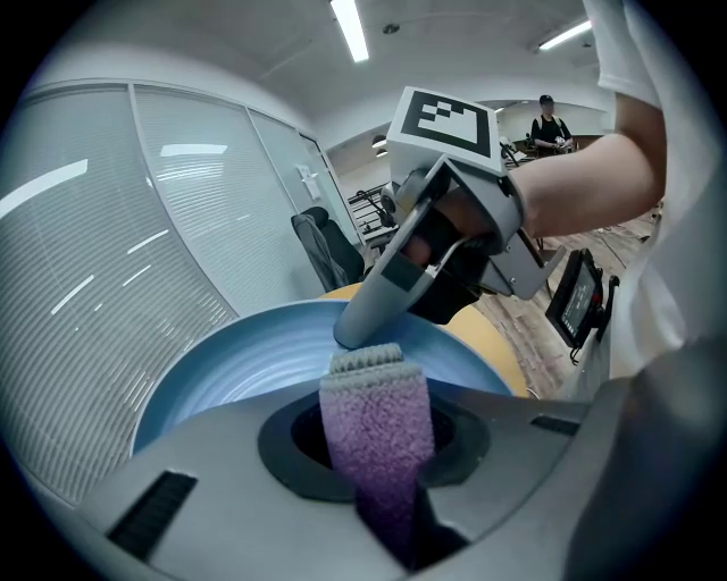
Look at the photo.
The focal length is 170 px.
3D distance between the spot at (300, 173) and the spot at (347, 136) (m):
1.83
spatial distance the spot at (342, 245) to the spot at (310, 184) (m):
1.24
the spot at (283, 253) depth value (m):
1.22
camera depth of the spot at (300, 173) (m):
1.74
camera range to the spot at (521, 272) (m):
0.11
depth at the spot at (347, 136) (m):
2.63
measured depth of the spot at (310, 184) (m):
1.93
